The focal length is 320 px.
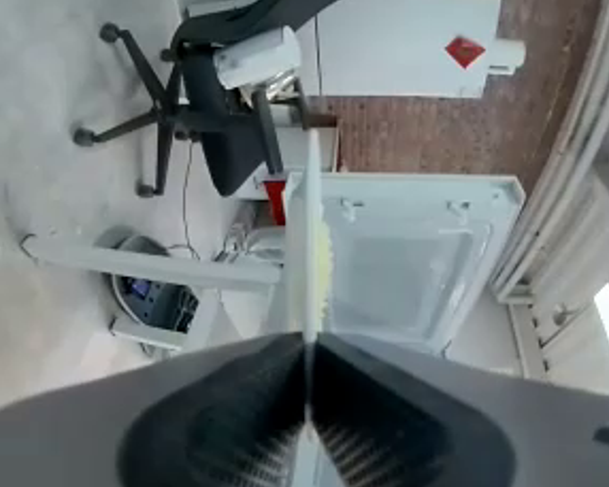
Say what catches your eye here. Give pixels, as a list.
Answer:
- plate (307,245)

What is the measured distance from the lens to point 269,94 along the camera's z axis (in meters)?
0.971

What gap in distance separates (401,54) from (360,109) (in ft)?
2.703

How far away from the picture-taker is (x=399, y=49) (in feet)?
3.835

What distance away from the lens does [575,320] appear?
2.235 metres

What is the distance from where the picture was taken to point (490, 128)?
6.469ft

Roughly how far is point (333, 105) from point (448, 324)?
187.6 cm

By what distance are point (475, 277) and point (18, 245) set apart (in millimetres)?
964

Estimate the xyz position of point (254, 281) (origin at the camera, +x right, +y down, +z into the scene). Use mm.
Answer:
(-90, 70, 581)

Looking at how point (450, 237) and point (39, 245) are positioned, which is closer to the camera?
point (450, 237)

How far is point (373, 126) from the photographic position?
2097 mm

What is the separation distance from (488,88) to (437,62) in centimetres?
86.0

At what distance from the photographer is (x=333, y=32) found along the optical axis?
3.775 feet

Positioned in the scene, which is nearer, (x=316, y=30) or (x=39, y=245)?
(x=39, y=245)

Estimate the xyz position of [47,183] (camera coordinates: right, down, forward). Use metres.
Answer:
(-0.696, -0.131, 0.721)

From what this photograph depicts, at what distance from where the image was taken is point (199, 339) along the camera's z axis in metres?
0.596

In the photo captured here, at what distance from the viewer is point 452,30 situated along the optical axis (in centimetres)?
106.5

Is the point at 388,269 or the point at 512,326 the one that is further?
the point at 512,326
